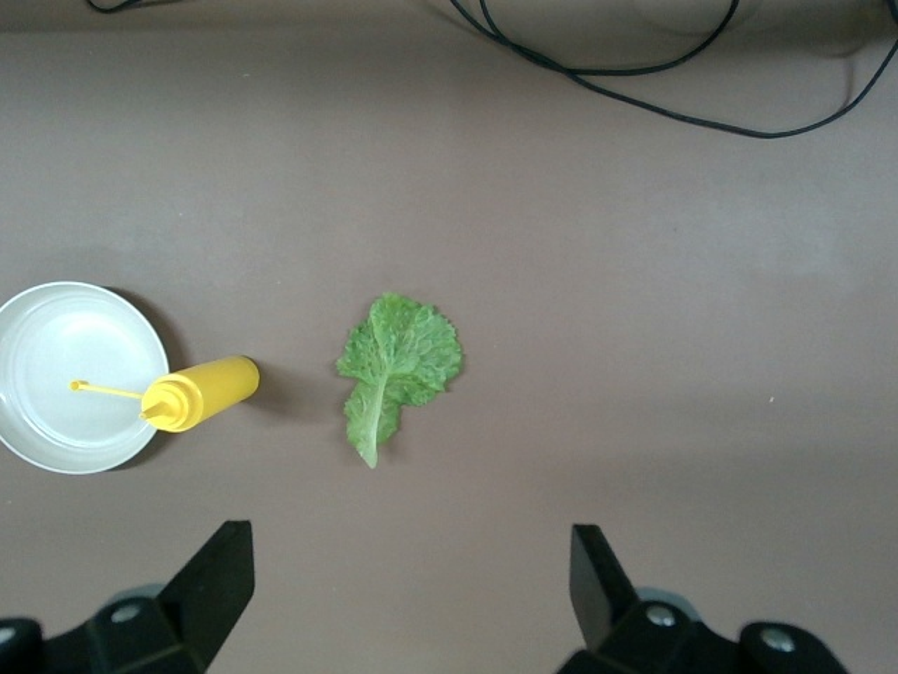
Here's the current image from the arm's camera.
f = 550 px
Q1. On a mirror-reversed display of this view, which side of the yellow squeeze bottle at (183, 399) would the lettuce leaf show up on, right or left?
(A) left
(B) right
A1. A

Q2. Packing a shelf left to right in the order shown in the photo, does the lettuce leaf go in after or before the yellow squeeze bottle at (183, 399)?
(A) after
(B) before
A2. A

